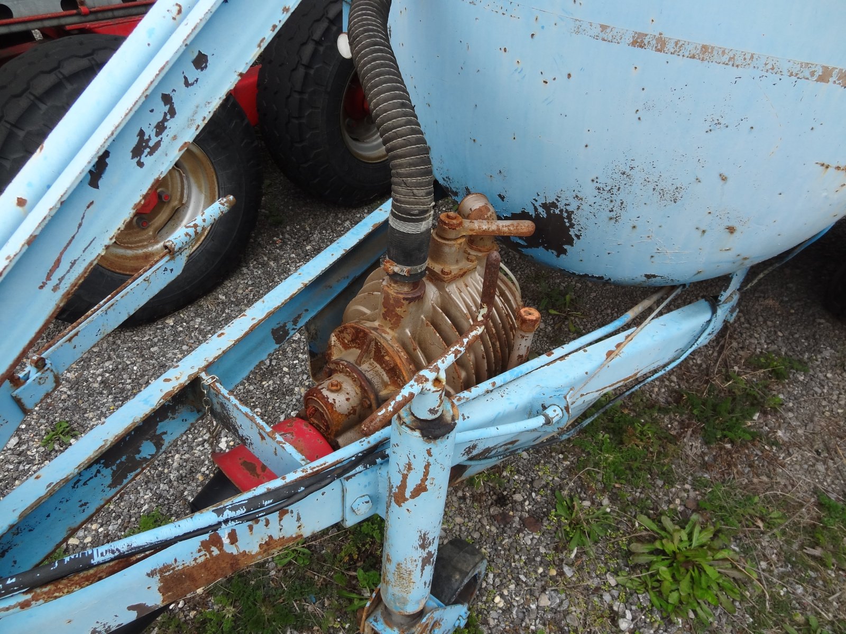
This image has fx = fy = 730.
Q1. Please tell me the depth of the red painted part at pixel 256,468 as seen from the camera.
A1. The red painted part at pixel 256,468 has a depth from the camera of 1.21 meters.

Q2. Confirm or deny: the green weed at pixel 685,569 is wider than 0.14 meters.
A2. yes

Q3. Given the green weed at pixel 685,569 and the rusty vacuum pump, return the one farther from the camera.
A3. Of the green weed at pixel 685,569 and the rusty vacuum pump, the camera is farther from the green weed.

